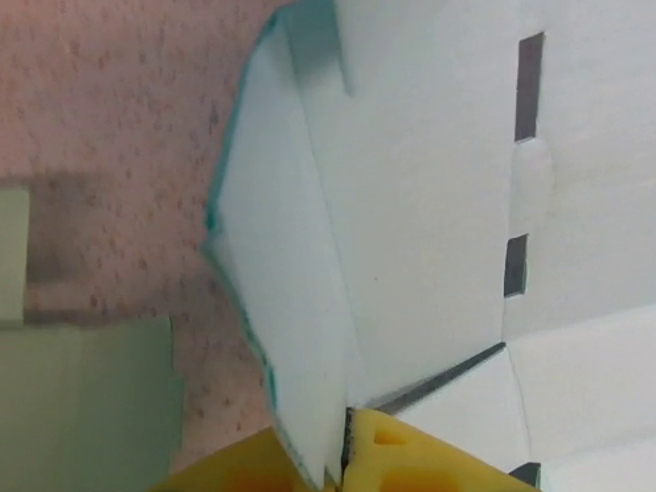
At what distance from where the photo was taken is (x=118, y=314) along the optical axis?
0.557 ft

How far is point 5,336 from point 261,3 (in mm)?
178

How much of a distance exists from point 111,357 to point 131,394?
1.4 cm

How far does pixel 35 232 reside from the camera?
17.3 centimetres

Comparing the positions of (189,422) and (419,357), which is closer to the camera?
(419,357)

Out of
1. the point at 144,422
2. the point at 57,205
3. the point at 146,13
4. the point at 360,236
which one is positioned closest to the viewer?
the point at 360,236

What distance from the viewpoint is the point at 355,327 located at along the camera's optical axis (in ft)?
0.35

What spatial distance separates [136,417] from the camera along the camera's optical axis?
158mm

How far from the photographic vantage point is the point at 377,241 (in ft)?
0.32

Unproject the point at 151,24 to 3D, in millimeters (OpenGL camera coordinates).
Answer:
(-75, 94, -220)

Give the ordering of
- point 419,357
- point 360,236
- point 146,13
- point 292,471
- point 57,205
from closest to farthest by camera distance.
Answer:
point 292,471, point 360,236, point 419,357, point 57,205, point 146,13

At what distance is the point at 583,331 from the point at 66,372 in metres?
0.15

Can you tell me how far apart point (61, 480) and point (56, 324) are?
0.05 metres

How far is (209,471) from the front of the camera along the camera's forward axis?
68 mm

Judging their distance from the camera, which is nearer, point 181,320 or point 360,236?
point 360,236

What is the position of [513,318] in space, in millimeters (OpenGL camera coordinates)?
(46, -18, -128)

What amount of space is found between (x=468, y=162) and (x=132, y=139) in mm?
146

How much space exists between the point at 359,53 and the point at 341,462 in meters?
0.06

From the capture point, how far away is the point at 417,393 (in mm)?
127

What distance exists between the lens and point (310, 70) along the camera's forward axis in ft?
0.24

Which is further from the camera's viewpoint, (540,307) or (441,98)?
(540,307)

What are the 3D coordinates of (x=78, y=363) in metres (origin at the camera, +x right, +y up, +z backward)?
(-0.078, -0.037, -0.160)

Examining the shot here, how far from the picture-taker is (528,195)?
0.10 metres
